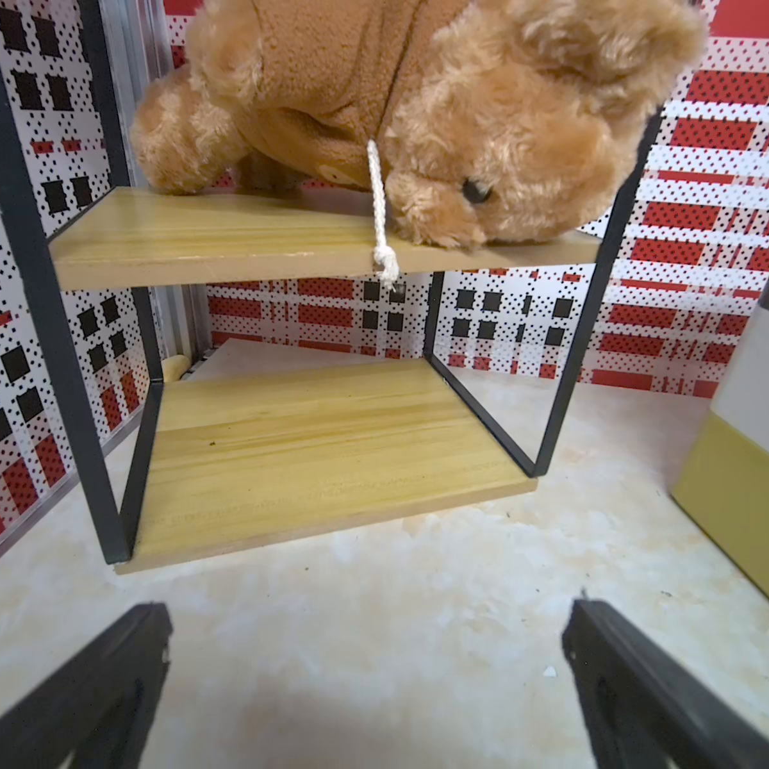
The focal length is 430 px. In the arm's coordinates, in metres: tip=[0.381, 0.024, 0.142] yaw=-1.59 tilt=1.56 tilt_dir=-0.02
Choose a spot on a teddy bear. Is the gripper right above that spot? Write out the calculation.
Teddy bear: pixel (444, 111)
Going straight down, the gripper lands: below the image
Offset right in the image ≈ 0.028 m
Offset up in the image ≈ 0.149 m
Image right, in the arm's axes = (cos(yaw), sin(yaw)) = (cos(-1.59), sin(-1.59)) = (-0.019, -1.000)
Image up, in the arm's axes = (-sin(yaw), cos(yaw)) = (1.000, -0.019)
Move = offset right · image right + offset up · image up = 0.028 · (-0.019, -1.000) + 0.149 · (1.000, -0.019) = (0.148, -0.031) m
Target = tip + move = (0.381, 0.024) + (0.148, -0.031) = (0.529, -0.007) m
Length of the move = √(0.148² + (-0.031)²) = 0.151 m
Lined up (within 0.02 m)? 0.151 ≥ 0.02, so no
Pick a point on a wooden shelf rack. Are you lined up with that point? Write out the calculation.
Wooden shelf rack: pixel (311, 439)
Going straight down, the gripper lands: below the image
Offset right in the image ≈ -0.039 m
Offset up in the image ≈ 0.232 m
Image right, in the arm's axes = (cos(yaw), sin(yaw)) = (cos(-1.59), sin(-1.59)) = (-0.019, -1.000)
Image up, in the arm's axes = (-sin(yaw), cos(yaw)) = (1.000, -0.019)
Move = offset right · image right + offset up · image up = -0.039 · (-0.019, -1.000) + 0.232 · (1.000, -0.019) = (0.233, 0.035) m
Target = tip + move = (0.381, 0.024) + (0.233, 0.035) = (0.614, 0.059) m
Length of the move = √(0.233² + 0.035²) = 0.236 m
Lined up (within 0.02 m)? 0.236 ≥ 0.02, so no
